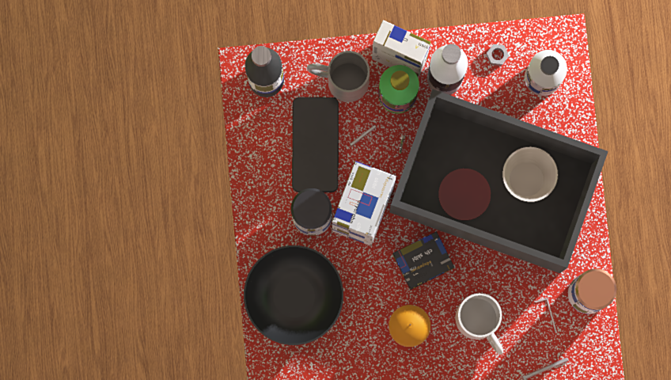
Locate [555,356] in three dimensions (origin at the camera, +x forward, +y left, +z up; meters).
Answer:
(3.540, -0.362, -0.274)

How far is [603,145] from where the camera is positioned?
449.0 centimetres

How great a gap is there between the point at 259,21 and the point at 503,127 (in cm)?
111.2

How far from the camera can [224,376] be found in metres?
4.438

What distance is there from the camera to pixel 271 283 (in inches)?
139.77

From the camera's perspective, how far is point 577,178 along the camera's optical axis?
3570 mm

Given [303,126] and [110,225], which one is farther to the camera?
[110,225]

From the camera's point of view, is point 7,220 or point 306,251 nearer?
point 306,251

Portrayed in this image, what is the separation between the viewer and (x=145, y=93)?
450.6cm

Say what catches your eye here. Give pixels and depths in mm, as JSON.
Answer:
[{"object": "bowl", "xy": [293, 294], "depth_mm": 3549}, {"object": "box", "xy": [423, 260], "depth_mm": 3529}]

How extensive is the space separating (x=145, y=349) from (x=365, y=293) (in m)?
1.009

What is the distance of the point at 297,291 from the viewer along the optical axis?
354.9 cm

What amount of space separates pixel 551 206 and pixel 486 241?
15.8 cm

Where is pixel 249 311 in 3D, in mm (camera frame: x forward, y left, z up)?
(3509, 140, -198)

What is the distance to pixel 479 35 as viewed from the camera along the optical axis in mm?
3601

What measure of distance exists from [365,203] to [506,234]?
0.289 meters

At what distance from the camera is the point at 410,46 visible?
3430 millimetres
